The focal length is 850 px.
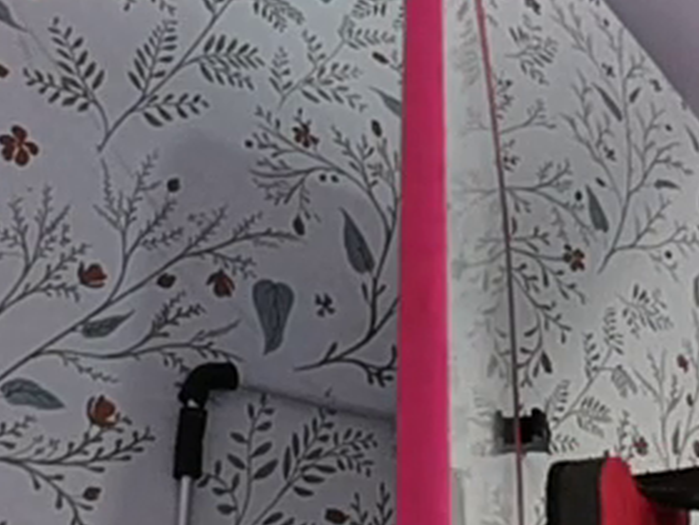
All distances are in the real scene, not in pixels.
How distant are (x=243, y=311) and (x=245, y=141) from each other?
84 millimetres

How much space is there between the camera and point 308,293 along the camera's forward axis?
37.3 centimetres

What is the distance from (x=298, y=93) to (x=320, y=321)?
12.0cm

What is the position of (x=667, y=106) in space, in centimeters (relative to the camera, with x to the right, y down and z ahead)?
(25.3, -12.3, 63.6)

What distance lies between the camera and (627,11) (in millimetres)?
703

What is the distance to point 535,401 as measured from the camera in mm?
421

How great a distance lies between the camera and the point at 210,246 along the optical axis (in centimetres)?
35.4

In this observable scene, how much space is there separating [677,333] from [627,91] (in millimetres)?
198

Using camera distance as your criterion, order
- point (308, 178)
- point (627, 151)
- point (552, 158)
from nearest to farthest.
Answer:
point (308, 178), point (552, 158), point (627, 151)

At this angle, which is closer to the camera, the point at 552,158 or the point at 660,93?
the point at 552,158

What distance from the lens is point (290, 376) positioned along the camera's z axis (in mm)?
350

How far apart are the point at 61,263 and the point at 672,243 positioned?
1.350 ft

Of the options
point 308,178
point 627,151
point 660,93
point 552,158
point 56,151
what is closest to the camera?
point 56,151

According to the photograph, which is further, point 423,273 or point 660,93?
point 660,93

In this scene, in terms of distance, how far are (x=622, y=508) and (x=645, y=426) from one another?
0.853 feet

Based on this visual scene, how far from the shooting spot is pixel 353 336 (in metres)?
0.377

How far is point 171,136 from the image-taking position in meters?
0.366

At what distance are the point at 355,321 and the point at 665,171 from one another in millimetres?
323

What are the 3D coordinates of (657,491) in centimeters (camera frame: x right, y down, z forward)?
(8.6, 6.6, 22.5)

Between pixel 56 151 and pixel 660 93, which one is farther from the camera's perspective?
pixel 660 93

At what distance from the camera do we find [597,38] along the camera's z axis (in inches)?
24.30

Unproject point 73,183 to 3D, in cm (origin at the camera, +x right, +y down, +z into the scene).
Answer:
(-11.1, -3.0, 33.0)

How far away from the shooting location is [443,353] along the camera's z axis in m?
0.105
